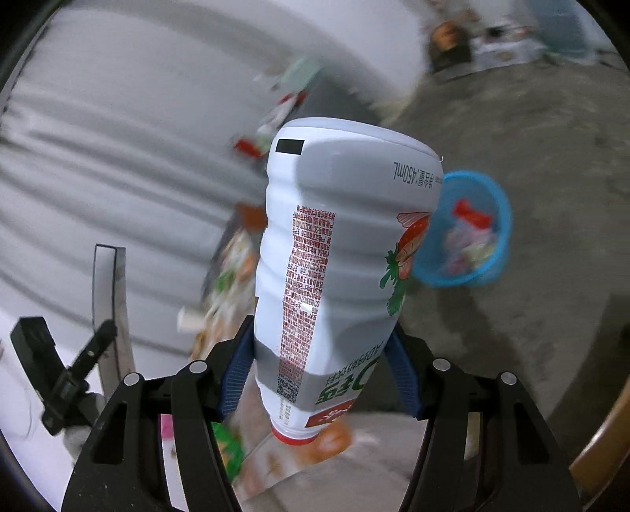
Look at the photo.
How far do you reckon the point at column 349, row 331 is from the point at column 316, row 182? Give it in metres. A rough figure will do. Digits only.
0.05

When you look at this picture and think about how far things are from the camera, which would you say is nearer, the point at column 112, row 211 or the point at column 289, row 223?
point at column 289, row 223

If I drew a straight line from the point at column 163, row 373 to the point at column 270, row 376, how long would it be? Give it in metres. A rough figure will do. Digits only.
1.92

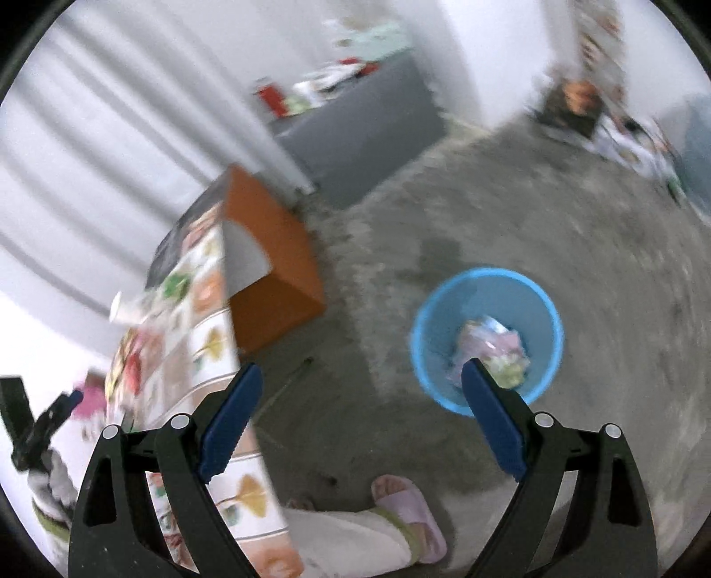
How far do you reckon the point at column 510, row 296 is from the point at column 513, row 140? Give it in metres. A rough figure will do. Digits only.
0.77

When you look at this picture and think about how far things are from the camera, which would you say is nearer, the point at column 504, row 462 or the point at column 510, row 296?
point at column 504, row 462

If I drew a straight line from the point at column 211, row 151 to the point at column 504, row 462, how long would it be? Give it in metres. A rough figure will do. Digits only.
1.21

